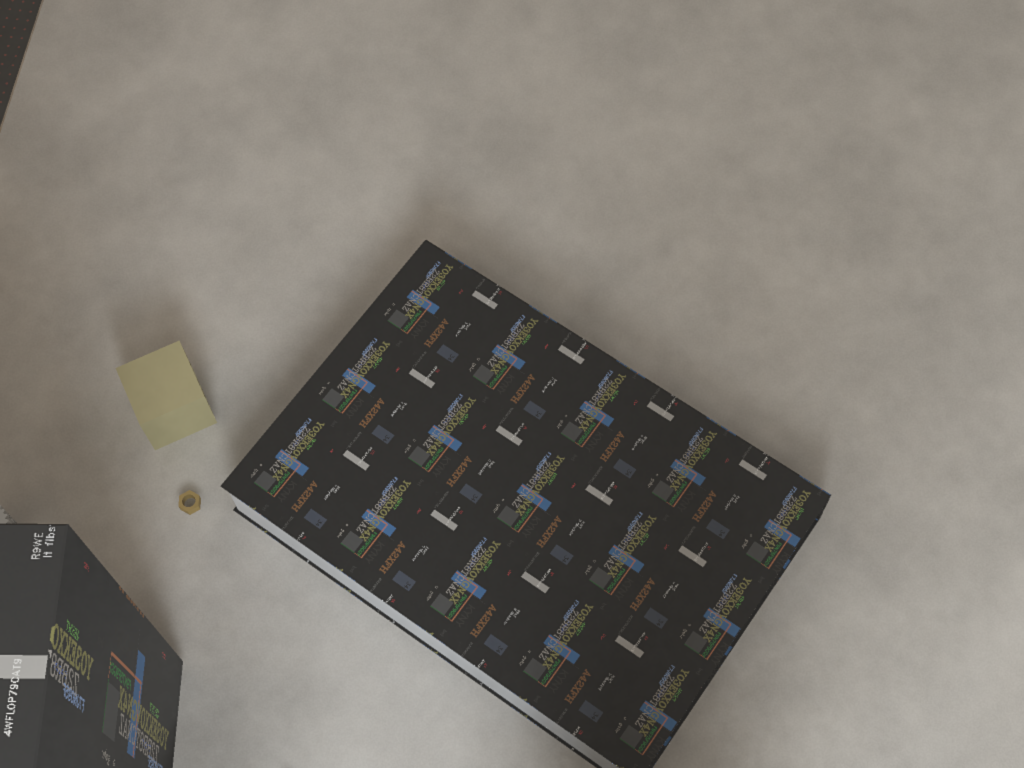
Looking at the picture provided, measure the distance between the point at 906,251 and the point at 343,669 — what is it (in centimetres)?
35.3

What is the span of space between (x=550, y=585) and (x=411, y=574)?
0.06 m

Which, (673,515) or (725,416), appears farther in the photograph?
(725,416)

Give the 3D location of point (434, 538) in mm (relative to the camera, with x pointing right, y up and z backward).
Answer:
(-35, -70, -728)

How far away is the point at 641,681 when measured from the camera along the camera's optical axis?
2.296ft

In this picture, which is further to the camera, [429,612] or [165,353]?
[165,353]

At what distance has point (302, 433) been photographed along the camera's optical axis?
750 millimetres

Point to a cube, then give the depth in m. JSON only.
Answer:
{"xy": [166, 395], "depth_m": 0.760}

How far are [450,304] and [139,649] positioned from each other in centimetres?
22.4

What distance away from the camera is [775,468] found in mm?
739

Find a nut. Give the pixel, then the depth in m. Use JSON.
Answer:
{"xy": [187, 496], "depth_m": 0.771}

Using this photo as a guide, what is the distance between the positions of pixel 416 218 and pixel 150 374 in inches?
6.41

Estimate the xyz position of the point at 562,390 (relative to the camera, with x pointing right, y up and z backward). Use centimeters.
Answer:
(2.4, -0.3, -75.6)

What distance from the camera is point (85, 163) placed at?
852 millimetres

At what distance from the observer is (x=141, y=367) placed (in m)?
0.77

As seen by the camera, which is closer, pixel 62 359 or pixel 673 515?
pixel 673 515

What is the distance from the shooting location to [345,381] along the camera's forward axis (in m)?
0.76

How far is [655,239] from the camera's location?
2.713 feet

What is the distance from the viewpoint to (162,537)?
0.77 m
